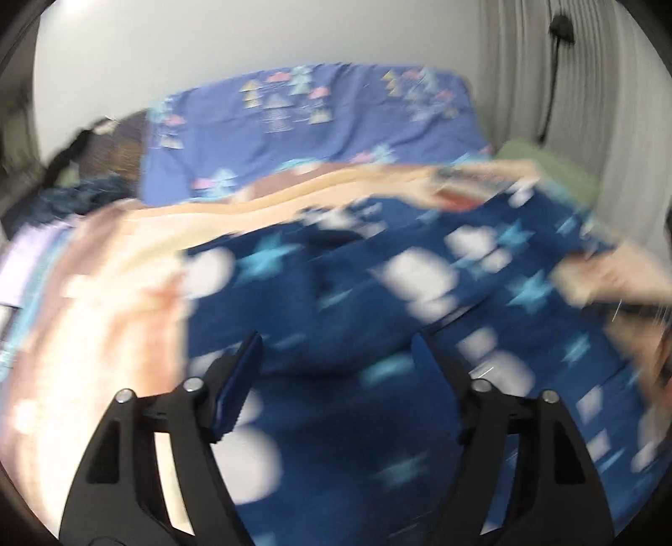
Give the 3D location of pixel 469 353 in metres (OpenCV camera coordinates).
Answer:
(0.106, 0.069, 0.177)

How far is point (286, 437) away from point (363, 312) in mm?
123

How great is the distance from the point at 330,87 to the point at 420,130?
15.65 inches

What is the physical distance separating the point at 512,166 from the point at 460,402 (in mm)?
754

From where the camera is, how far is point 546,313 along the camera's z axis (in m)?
0.191

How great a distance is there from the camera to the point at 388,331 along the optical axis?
7.98 inches

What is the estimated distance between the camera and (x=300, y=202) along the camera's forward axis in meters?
0.540

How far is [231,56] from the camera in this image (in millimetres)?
737

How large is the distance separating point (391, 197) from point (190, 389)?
34.6cm

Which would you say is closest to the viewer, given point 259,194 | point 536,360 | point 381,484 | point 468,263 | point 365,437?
point 381,484

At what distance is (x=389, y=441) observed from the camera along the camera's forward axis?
5.09 inches

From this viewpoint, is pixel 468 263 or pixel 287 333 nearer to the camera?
pixel 287 333

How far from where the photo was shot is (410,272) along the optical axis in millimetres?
252

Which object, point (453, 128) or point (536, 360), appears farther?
point (453, 128)

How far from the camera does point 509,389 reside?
141mm

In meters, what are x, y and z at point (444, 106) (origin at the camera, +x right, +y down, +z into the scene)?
(0.473, -0.699, 0.902)

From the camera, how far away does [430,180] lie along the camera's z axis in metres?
0.513
